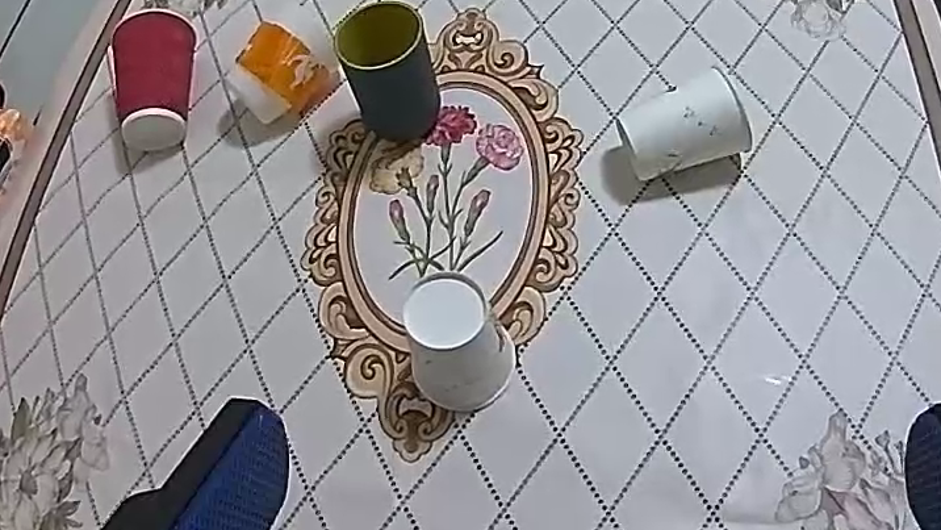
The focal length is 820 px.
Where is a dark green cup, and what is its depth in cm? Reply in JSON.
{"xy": [384, 46], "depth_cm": 60.7}
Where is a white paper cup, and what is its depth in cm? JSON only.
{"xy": [698, 124], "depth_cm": 58.1}
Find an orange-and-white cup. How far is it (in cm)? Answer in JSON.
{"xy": [288, 58], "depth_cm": 62.7}
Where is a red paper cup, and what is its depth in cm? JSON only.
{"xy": [150, 46], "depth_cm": 63.8}
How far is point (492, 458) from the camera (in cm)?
50.6
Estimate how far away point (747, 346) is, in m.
0.54
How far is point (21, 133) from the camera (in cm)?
64.3
